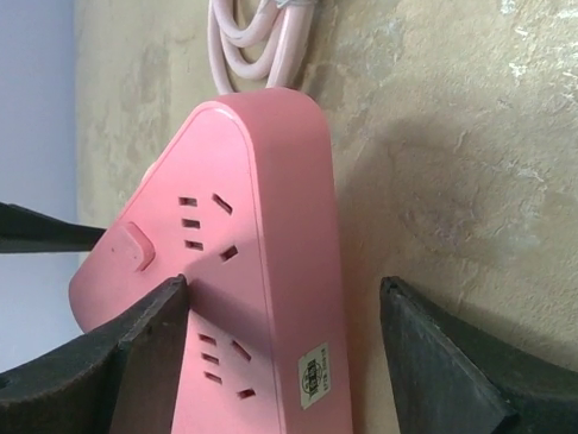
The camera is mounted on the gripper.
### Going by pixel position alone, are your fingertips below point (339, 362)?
no

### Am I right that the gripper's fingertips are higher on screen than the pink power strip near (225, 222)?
no

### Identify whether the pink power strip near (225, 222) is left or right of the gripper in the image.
left

